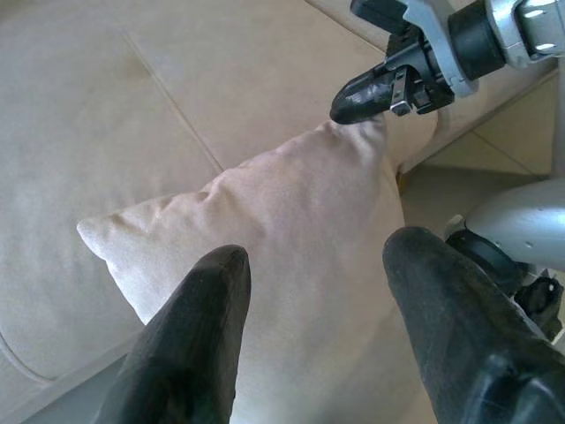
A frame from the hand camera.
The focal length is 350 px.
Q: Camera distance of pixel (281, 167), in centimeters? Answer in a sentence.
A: Looking through the camera, pixel (281, 167) is about 28.2 centimeters away.
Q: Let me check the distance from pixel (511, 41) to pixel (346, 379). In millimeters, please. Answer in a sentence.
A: Measured point to point, pixel (511, 41) and pixel (346, 379) are 290 millimeters apart.
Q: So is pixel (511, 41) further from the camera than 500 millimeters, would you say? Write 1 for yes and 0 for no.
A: 0
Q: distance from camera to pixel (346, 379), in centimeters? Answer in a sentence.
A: Looking through the camera, pixel (346, 379) is about 32.8 centimeters away.
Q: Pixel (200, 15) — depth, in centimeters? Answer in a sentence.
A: Seen from the camera, pixel (200, 15) lies at a depth of 52.9 centimeters.
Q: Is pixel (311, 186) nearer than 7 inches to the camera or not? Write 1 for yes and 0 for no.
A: 0
